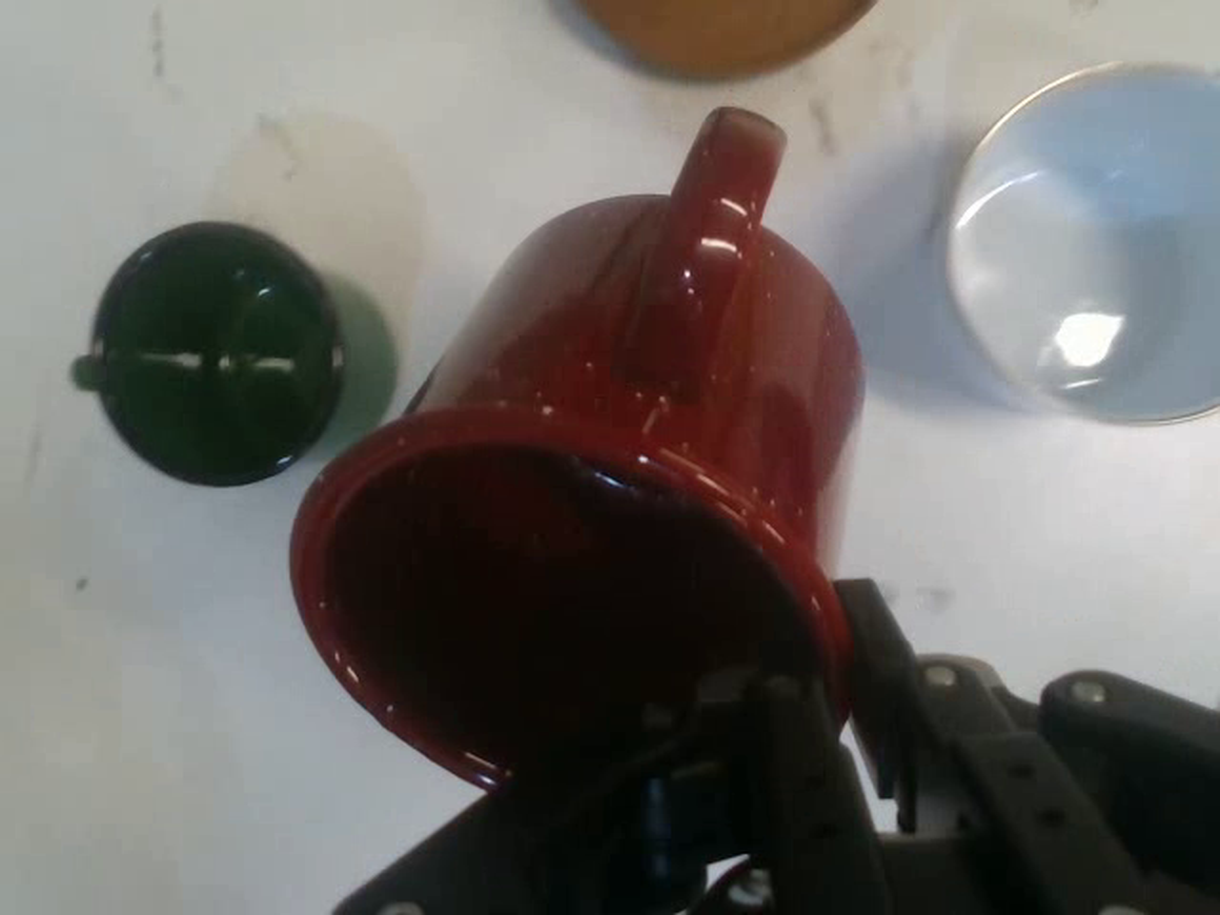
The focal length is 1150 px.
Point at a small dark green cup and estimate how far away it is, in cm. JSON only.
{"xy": [220, 353], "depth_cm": 43.5}
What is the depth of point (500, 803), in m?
0.123
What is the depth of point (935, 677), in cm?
14.4
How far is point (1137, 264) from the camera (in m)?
0.390
